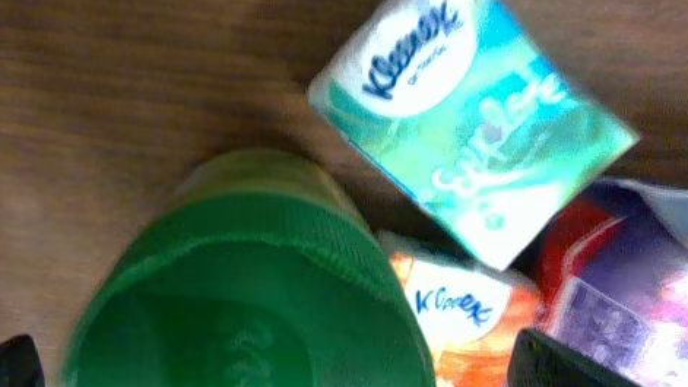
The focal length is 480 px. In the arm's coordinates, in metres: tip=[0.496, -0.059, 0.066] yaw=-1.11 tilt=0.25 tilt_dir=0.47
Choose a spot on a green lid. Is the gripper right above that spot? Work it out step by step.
Green lid: pixel (250, 348)
Going straight down, the gripper lands at: (274, 358)
Gap right in the image ≈ -0.004 m
Gap up in the image ≈ 0.010 m
Image right, in the arm's axes = (cos(yaw), sin(yaw)) = (cos(-1.11), sin(-1.11)) = (0.445, -0.896)
Image up, in the arm's axes = (-sin(yaw), cos(yaw)) = (0.896, 0.445)
Move = gap right * image right + gap up * image up = -0.004 * (0.445, -0.896) + 0.010 * (0.896, 0.445) = (0.007, 0.008) m
New position = tip + move = (0.496, -0.059) + (0.007, 0.008) = (0.503, -0.051) m
Distance to move = sqrt(0.007^2 + 0.008^2) = 0.011 m
Lined up (within 0.02 m)? 0.011 < 0.02, so yes
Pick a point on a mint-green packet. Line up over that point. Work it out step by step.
Mint-green packet: pixel (441, 92)
Going straight down, the gripper lands at: (274, 358)
Gap right in the image ≈ 0.042 m
Gap up in the image ≈ 0.053 m
Image right, in the arm's axes = (cos(yaw), sin(yaw)) = (cos(-1.11), sin(-1.11)) = (0.445, -0.896)
Image up, in the arm's axes = (-sin(yaw), cos(yaw)) = (0.896, 0.445)
Move = gap right * image right + gap up * image up = 0.042 * (0.445, -0.896) + 0.053 * (0.896, 0.445) = (0.066, -0.014) m
New position = tip + move = (0.496, -0.059) + (0.066, -0.014) = (0.562, -0.073) m
Distance to move = sqrt(0.066^2 + (-0.014)^2) = 0.067 m
Lined up before moving (within 0.02 m)? 0.067 >= 0.02, so no
